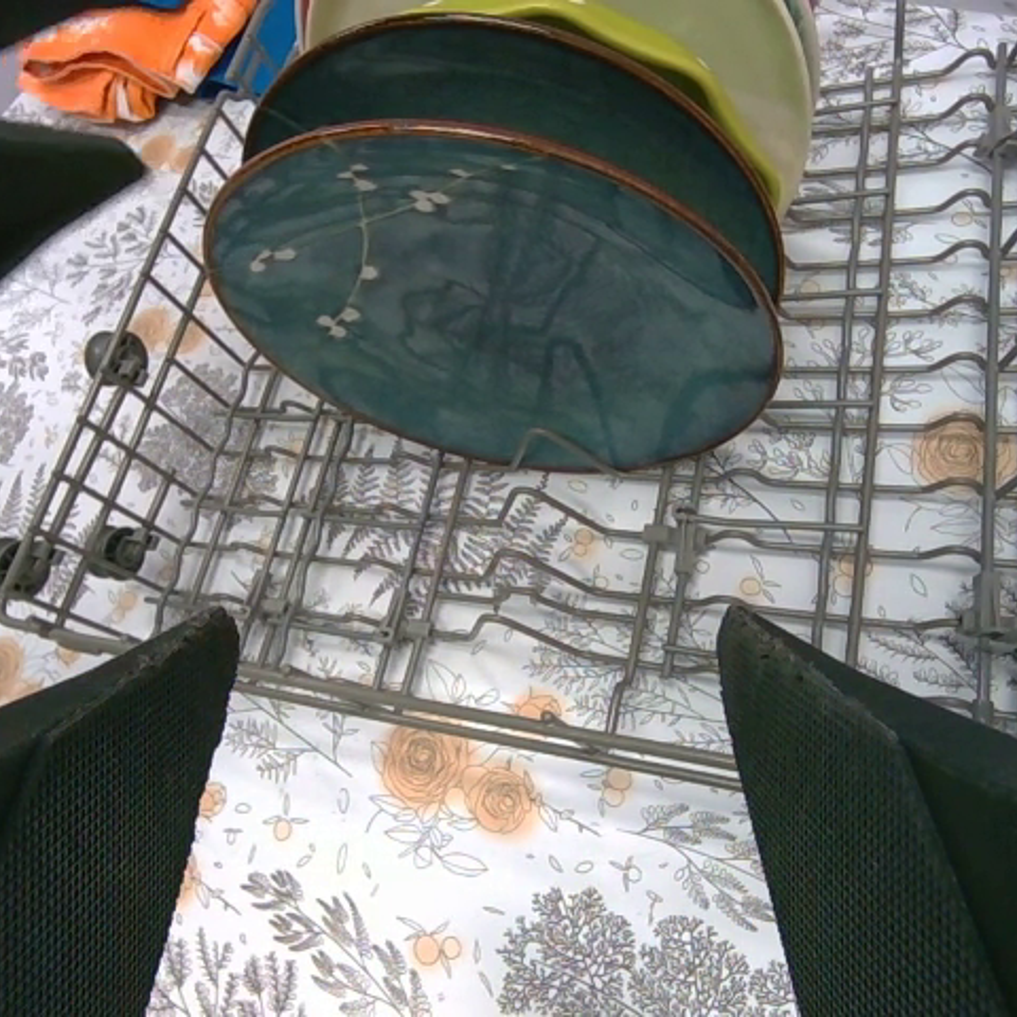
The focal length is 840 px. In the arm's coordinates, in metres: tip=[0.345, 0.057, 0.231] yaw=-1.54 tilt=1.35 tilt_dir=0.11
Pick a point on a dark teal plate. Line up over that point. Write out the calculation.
Dark teal plate: pixel (465, 68)
Going straight down, the gripper lands at: (650, 778)
Error right in the image ≈ -0.011 m
Error up in the image ≈ 0.183 m
Image right, in the arm's axes = (cos(yaw), sin(yaw)) = (cos(-1.54), sin(-1.54)) = (0.031, -1.000)
Image up, in the arm's axes = (-sin(yaw), cos(yaw)) = (1.000, 0.031)
Move = error right × image right + error up × image up = -0.011 × (0.031, -1.000) + 0.183 × (1.000, 0.031) = (0.183, 0.017) m
Target = tip + move = (0.345, 0.057) + (0.183, 0.017) = (0.528, 0.074) m
Length of the move = √(0.183² + 0.017²) = 0.184 m
Lined up before moving (within 0.02 m)? 0.184 ≥ 0.02, so no
